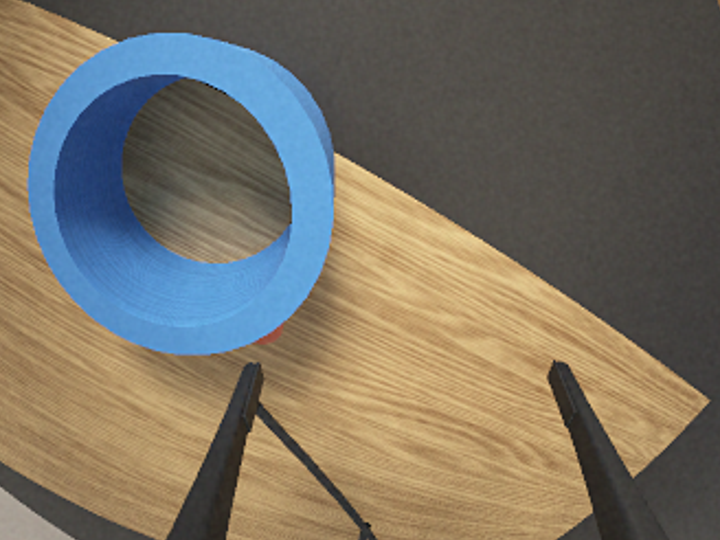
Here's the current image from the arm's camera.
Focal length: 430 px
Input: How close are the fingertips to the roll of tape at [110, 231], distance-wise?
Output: ~11.7 centimetres
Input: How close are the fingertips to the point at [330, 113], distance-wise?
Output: ~9.6 centimetres
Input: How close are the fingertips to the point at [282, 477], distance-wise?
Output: ~16.6 centimetres
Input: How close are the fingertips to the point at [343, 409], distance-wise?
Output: ~10.9 centimetres
